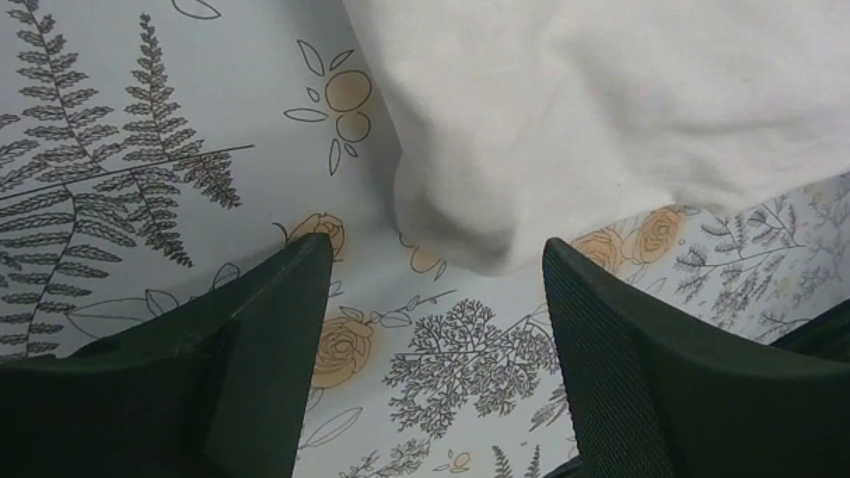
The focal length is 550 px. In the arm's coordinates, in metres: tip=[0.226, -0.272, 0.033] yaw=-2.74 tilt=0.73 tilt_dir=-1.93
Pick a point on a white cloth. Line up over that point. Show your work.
White cloth: at (598, 46)
Where the gripper would land: (405, 226)
Gap right in the picture: about 0.050 m
Gap up in the picture: about 0.051 m
Picture right, in the arm's axes = (cos(yaw), sin(yaw)) = (cos(-2.74), sin(-2.74)) = (-0.920, -0.391)
Picture up, in the arm's axes = (-sin(yaw), cos(yaw)) = (0.391, -0.920)
Move = gap right * picture right + gap up * picture up = 0.050 * (-0.920, -0.391) + 0.051 * (0.391, -0.920) = (-0.026, -0.066) m
New position = tip + move = (0.226, -0.272) + (-0.026, -0.066) = (0.200, -0.338) m
Length of the move = sqrt((-0.026)^2 + (-0.066)^2) = 0.071 m
Lined up before the move (within 0.02 m)? 0.071 >= 0.02, so no
